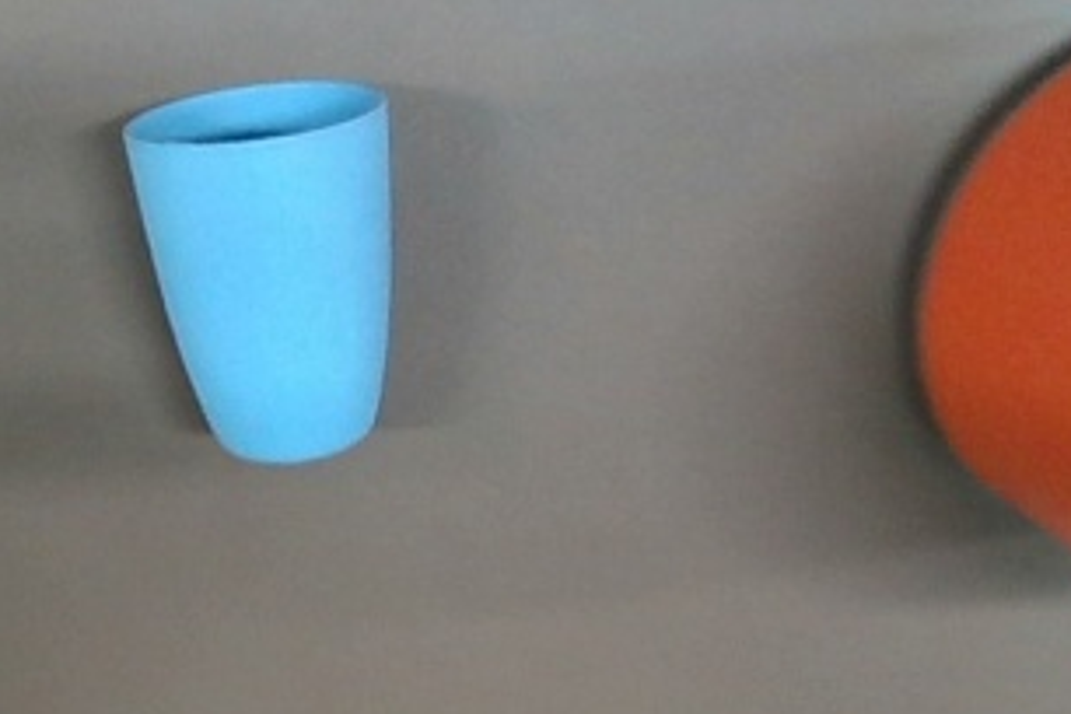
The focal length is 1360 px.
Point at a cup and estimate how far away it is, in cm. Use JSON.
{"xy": [267, 267], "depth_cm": 38.7}
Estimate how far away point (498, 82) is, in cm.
43.3
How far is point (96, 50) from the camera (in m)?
0.426
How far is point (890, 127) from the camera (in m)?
0.442
